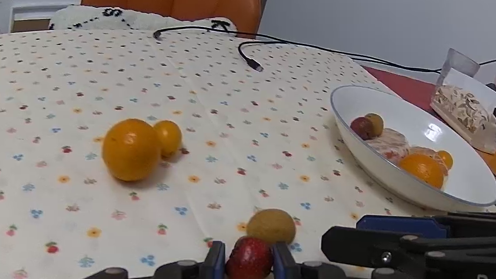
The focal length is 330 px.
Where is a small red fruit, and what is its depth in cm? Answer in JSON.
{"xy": [248, 265], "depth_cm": 14.4}
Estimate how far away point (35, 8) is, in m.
1.19
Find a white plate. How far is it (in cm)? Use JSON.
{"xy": [470, 187], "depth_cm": 29.7}
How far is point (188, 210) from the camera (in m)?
0.20
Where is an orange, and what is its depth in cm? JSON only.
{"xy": [130, 145], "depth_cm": 18.6}
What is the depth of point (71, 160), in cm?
20.1
